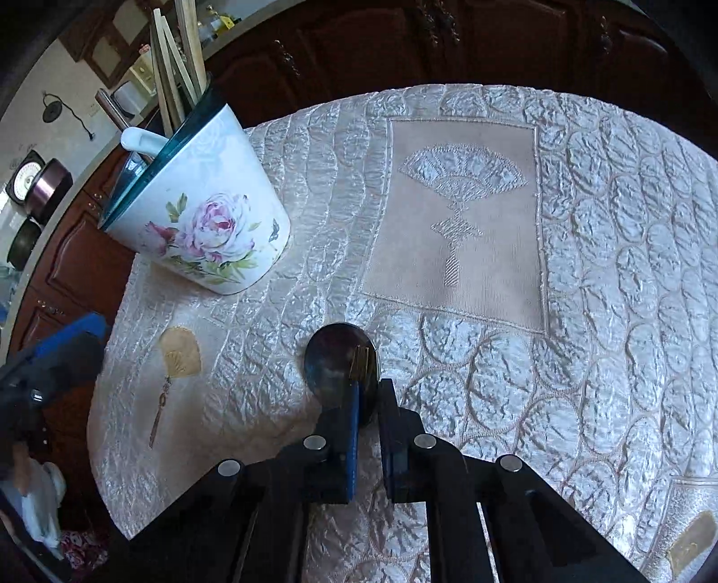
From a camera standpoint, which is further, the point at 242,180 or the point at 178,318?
the point at 178,318

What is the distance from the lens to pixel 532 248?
0.124 metres

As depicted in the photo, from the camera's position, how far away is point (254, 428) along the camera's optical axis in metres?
0.139

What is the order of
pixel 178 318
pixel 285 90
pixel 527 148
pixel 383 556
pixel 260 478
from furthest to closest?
pixel 285 90, pixel 178 318, pixel 527 148, pixel 383 556, pixel 260 478

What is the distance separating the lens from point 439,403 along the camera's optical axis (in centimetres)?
11.4

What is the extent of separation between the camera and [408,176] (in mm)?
164

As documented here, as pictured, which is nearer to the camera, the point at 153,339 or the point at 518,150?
the point at 518,150

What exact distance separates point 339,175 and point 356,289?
10.0cm

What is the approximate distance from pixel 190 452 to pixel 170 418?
0.038m

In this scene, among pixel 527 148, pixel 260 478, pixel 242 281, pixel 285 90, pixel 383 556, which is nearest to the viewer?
pixel 260 478

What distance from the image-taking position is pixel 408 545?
0.089 m

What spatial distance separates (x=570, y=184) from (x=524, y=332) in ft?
0.329

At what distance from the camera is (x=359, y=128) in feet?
0.565

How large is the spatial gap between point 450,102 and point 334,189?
0.110 metres

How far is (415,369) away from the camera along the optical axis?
0.126 metres

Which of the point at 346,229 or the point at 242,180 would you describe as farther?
the point at 346,229

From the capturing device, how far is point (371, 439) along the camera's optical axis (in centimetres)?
11.7

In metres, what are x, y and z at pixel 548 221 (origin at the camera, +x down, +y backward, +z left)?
(-0.055, -0.123, -0.106)

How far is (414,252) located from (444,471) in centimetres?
11.6

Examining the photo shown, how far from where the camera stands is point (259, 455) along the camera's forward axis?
5.15 inches

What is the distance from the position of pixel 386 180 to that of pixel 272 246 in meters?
0.093

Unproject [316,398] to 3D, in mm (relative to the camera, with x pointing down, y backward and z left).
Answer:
(40, -134, 23)

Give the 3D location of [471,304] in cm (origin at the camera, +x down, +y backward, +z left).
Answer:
(-0.7, -12.8, -5.3)
